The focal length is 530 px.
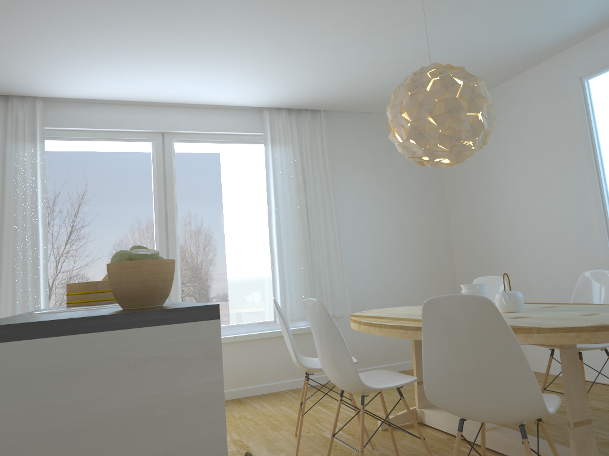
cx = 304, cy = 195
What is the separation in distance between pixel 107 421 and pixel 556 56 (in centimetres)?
451

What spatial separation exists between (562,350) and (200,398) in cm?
182

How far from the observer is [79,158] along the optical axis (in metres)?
4.66

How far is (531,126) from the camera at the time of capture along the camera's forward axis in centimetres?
476

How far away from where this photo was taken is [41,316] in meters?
1.57

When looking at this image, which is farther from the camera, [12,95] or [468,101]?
[12,95]

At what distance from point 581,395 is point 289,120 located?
3.65m

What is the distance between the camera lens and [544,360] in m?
4.67

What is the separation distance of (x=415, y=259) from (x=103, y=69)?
3.57m

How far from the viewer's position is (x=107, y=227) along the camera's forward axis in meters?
4.64

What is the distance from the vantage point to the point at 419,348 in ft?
11.6

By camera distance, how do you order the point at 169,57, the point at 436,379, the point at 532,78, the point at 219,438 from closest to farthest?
the point at 219,438 → the point at 436,379 → the point at 169,57 → the point at 532,78

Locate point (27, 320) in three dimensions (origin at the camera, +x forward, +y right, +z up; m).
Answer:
(1.36, -0.72, -0.33)

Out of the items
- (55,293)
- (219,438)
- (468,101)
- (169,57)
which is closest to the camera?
(219,438)

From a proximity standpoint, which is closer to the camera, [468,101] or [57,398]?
[57,398]

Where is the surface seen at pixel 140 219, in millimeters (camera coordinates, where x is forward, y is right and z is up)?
(4752, -1485, -227)

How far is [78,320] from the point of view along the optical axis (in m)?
1.26

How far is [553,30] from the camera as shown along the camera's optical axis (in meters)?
4.00

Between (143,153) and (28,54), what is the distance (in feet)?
4.62

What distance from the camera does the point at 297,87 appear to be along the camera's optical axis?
474 centimetres

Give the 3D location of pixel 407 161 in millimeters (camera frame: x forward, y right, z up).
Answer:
(5819, 1141, 366)

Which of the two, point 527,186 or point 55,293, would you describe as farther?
point 527,186

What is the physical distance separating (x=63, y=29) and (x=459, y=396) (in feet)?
10.3
